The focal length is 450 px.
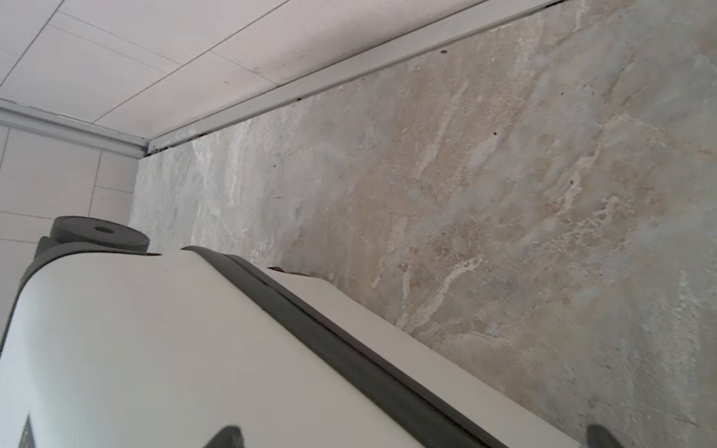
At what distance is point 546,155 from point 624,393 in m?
0.131

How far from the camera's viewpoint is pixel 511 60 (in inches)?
11.67

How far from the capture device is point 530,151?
280 mm

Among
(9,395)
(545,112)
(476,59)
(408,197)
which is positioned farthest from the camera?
(408,197)

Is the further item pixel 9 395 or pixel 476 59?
pixel 476 59

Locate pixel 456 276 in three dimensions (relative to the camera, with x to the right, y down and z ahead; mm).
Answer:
(69, 34, 309)

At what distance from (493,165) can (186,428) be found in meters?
0.223

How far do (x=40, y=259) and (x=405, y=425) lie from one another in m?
0.236

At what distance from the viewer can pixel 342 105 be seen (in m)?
0.424

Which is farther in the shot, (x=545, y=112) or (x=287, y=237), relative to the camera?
(x=287, y=237)

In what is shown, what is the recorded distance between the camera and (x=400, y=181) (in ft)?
1.174

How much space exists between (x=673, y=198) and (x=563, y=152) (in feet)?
0.213

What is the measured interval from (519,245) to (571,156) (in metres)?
0.060

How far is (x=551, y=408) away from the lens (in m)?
0.253

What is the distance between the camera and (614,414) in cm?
22.9

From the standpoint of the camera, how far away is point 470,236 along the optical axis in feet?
1.000

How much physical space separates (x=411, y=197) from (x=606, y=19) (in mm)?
173

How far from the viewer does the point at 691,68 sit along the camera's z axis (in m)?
0.218

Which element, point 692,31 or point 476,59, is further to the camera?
point 476,59

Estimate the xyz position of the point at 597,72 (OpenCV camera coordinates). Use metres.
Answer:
(0.144, -0.085, 0.254)

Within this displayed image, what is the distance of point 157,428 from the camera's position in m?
0.171

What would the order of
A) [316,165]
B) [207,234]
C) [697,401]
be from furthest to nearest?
[207,234] → [316,165] → [697,401]

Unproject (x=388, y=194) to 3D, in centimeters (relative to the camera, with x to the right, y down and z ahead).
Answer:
(2.6, -2.2, 36.5)
